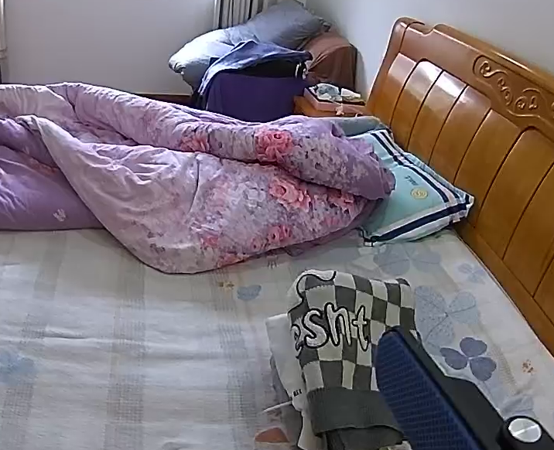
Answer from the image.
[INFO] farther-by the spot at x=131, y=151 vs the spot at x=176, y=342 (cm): 37
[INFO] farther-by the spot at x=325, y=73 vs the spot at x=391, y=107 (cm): 66
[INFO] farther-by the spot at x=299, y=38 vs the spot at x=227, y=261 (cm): 154
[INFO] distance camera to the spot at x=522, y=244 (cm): 124
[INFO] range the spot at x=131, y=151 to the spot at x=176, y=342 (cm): 64
